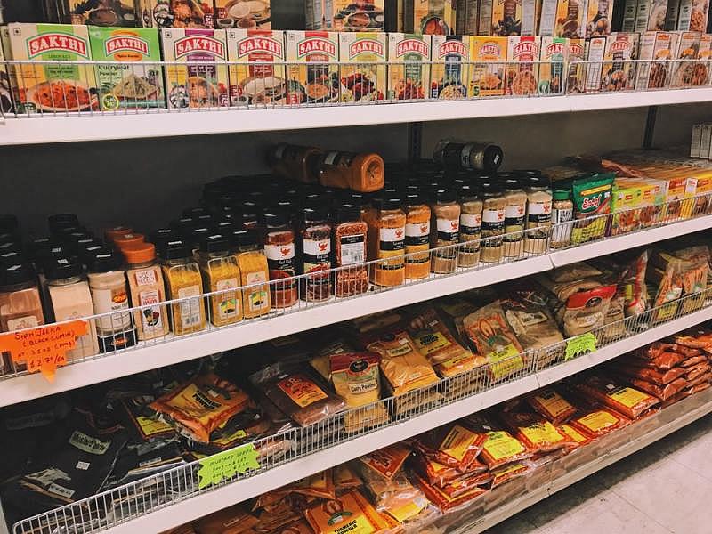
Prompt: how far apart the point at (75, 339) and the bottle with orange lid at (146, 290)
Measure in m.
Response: 0.12 m

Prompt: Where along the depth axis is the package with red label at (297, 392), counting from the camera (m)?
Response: 1.44 m

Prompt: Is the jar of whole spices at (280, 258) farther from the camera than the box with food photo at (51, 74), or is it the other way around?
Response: the jar of whole spices

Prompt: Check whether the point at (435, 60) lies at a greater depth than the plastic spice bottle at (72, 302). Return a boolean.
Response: true

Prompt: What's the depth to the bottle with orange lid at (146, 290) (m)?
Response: 1.20 m

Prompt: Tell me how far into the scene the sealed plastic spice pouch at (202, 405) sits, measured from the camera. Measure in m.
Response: 1.39 m

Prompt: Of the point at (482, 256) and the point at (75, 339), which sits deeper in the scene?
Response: the point at (482, 256)

